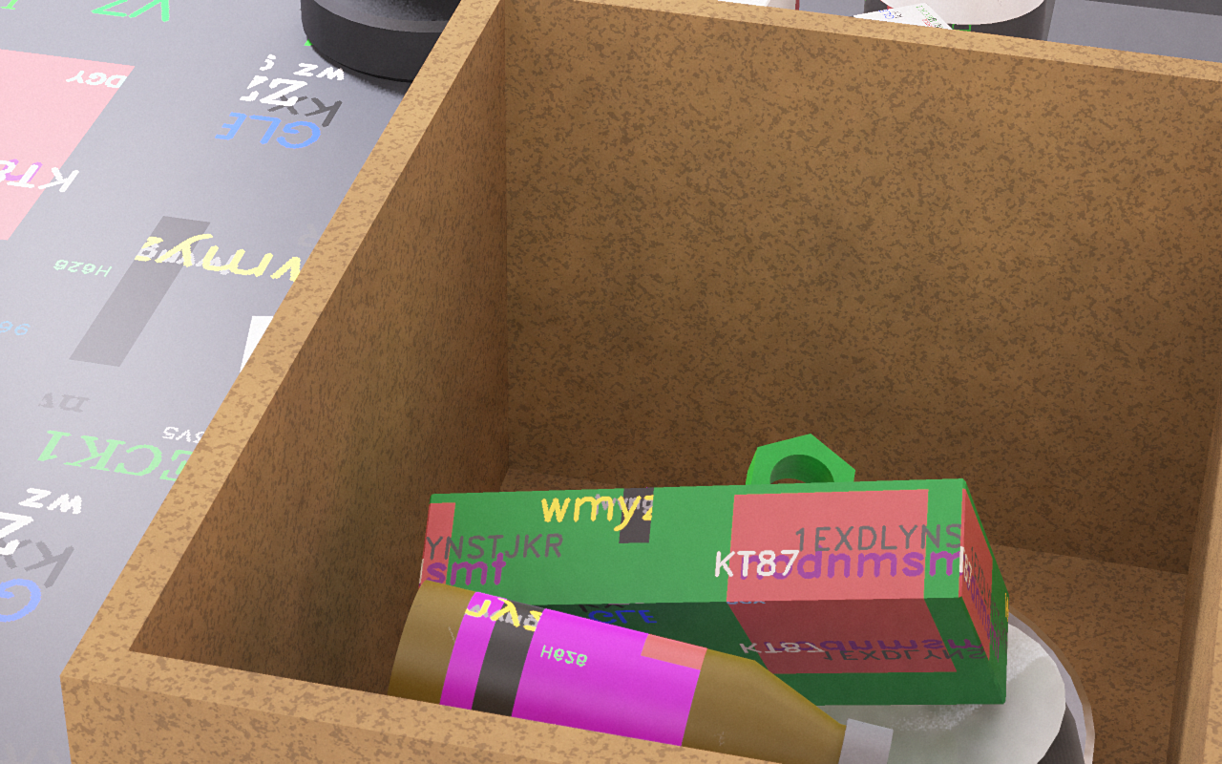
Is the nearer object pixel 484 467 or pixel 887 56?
pixel 887 56

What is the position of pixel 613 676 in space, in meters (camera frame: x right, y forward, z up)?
(0.001, 0.792, -0.082)

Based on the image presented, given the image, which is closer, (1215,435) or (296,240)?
(1215,435)

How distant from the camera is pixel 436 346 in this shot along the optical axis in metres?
1.011

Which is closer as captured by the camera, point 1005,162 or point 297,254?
point 1005,162

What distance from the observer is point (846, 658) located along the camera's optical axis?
34.58 inches

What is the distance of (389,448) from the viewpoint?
0.968 m

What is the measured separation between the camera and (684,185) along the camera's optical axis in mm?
1062

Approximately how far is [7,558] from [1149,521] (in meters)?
0.444

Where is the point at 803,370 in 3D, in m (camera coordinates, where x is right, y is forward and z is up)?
(0.074, 1.098, 0.005)

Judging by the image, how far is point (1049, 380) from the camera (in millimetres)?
1074

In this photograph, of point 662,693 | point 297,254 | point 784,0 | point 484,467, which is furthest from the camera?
point 297,254

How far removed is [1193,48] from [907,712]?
636 millimetres

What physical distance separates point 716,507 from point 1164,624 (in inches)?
11.58

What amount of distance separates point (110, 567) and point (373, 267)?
0.253 meters

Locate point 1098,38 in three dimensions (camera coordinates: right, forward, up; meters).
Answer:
(0.251, 1.468, 0.176)

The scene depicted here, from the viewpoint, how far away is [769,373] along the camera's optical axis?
3.617 ft

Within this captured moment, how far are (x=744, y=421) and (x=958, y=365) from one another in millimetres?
91

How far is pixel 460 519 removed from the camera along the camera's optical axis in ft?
2.889

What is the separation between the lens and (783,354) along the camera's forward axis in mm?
1096

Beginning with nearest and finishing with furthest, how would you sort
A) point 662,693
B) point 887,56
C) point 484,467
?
point 662,693 < point 887,56 < point 484,467

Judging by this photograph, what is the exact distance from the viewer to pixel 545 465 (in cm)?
115.4

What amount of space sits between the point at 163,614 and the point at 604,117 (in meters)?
0.353
